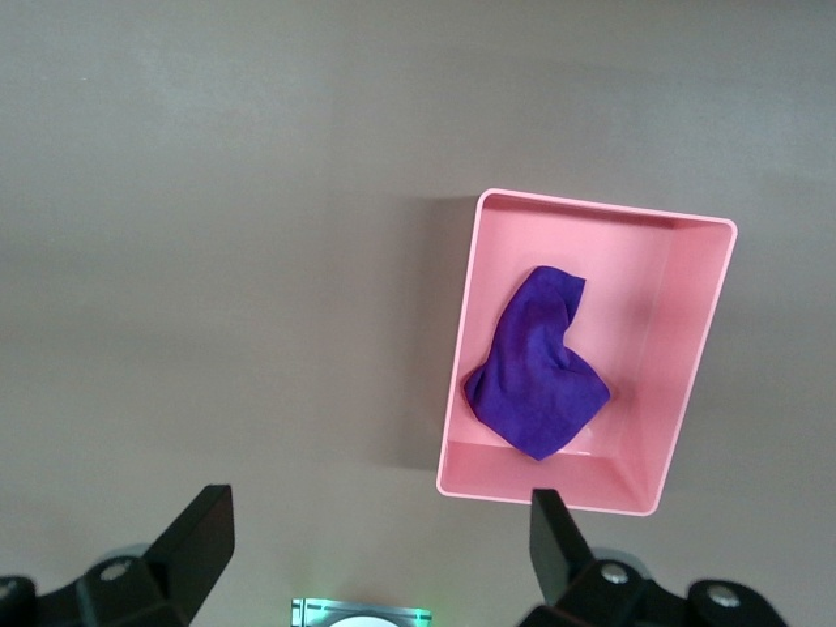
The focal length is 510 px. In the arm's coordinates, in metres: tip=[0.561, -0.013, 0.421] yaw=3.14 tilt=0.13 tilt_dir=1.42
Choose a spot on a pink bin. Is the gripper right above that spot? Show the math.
Pink bin: pixel (687, 353)
Spot straight below the gripper: (415, 276)
Gap right in the image ≈ 0.276 m
Gap up in the image ≈ -0.067 m
Image right, in the arm's axes = (cos(yaw), sin(yaw)) = (cos(3.14), sin(3.14)) = (-1.000, 0.002)
Image up, in the arm's axes = (-sin(yaw), cos(yaw)) = (-0.002, -1.000)
Move = gap right × image right + gap up × image up = 0.276 × (-1.000, 0.002) + (-0.067) × (-0.002, -1.000) = (-0.276, 0.068) m
Goal = tip + move = (0.561, -0.013) + (-0.276, 0.068) = (0.285, 0.055) m
Distance to move = √((-0.276)² + 0.068²) = 0.284 m
Lined up (within 0.02 m)? 0.284 ≥ 0.02, so no
